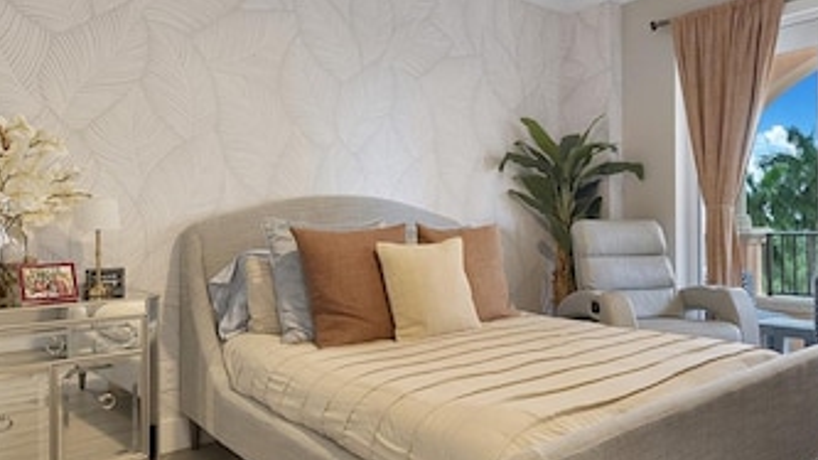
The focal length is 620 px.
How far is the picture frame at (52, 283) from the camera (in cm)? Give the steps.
Edge pixels: (17, 282), (78, 282)
Physical span ~ 21.8 cm
Apparent span = 78 - 17 = 61 px
Distance = focal length * physical span / apparent span = 620 * 21.8 / 61 = 221.6 cm
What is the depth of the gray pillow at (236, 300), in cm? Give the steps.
Edge pixels: (245, 250), (220, 339)
Physical span ~ 38.9 cm
Apparent span = sqrt((245 - 220)**2 + (339 - 250)**2) = 92 px
Distance = focal length * physical span / apparent span = 620 * 38.9 / 92 = 262.2 cm
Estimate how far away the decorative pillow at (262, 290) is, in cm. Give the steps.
Edge pixels: (259, 254), (264, 334)
Physical span ~ 32.9 cm
Apparent span = sqrt((264 - 259)**2 + (334 - 254)**2) = 80 px
Distance = focal length * physical span / apparent span = 620 * 32.9 / 80 = 255.0 cm
